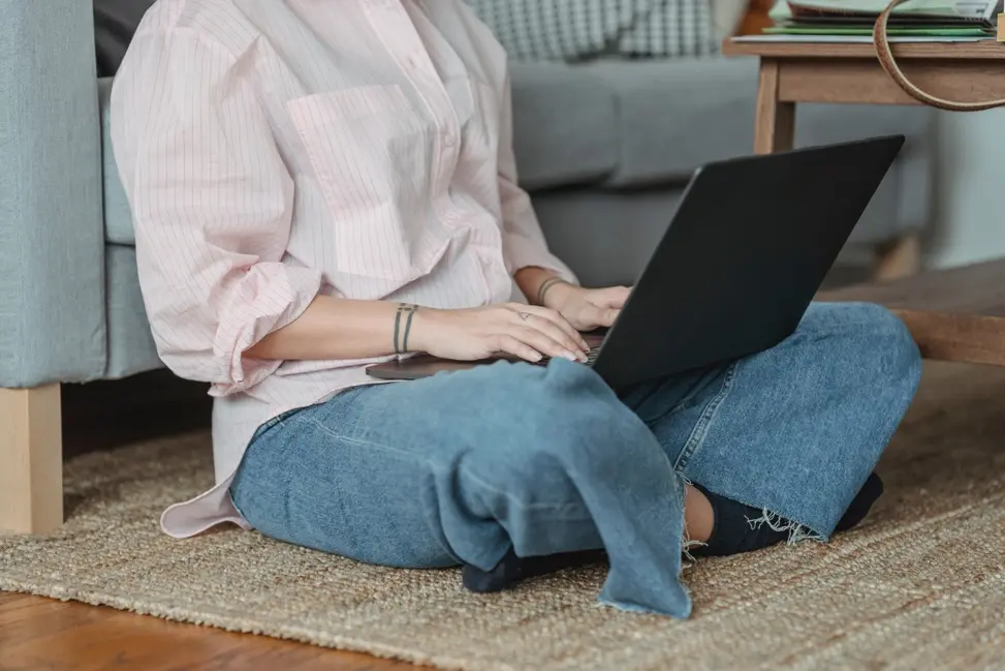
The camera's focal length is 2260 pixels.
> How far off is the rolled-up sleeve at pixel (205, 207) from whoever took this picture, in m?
1.90 meters
